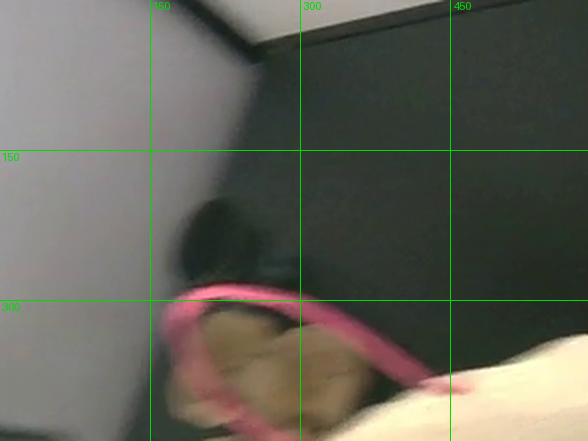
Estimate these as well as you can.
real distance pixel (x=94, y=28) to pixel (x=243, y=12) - 0.18 metres
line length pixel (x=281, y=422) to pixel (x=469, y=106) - 0.33 metres
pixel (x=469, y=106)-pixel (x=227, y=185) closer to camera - Pixel (x=469, y=106)
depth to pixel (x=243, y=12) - 0.97 metres
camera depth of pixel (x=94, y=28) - 0.91 metres
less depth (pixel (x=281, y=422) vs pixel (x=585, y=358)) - Pixel (x=585, y=358)
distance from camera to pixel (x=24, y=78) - 0.86 metres
